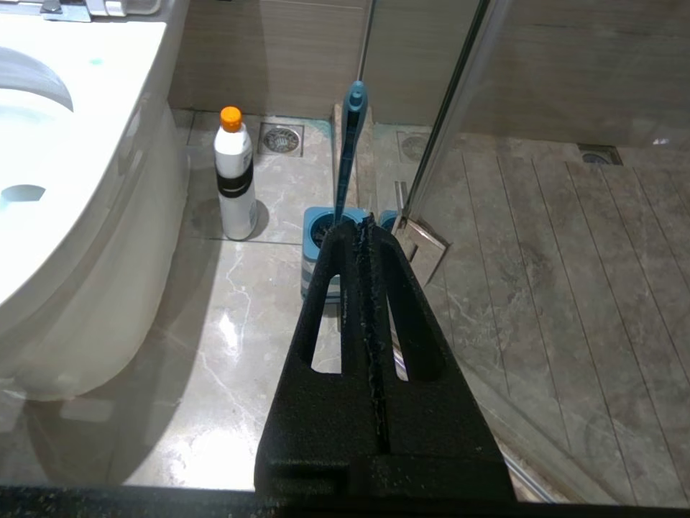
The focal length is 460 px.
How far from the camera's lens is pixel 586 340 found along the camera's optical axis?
0.755 metres

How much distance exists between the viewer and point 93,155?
0.412 metres

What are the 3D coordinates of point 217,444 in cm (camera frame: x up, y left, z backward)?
(-26.2, 18.1, -64.2)

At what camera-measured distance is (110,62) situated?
492 mm

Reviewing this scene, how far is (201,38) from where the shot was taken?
84.5 centimetres

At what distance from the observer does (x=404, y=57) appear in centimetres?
85.0

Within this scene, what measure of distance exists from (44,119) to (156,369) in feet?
1.260

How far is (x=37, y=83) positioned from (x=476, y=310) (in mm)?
707

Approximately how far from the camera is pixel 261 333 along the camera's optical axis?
735 millimetres

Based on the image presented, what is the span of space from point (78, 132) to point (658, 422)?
33.10 inches

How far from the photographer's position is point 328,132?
0.978 metres

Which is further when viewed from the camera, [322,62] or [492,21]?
[322,62]

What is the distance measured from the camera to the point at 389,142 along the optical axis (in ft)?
3.143

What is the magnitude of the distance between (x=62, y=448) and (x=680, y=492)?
0.856 meters

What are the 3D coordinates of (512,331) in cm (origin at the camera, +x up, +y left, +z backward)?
(-11.5, -26.6, -75.4)

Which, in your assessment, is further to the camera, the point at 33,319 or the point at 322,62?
the point at 322,62

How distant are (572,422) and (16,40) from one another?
88.4cm

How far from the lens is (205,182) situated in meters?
0.897

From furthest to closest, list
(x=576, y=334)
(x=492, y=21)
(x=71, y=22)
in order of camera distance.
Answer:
(x=576, y=334), (x=71, y=22), (x=492, y=21)

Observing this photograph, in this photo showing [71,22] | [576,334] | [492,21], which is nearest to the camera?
[492,21]

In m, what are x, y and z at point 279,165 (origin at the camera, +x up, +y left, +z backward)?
(0.188, 0.132, -0.918)

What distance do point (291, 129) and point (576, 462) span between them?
0.770 m

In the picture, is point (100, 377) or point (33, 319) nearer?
point (33, 319)
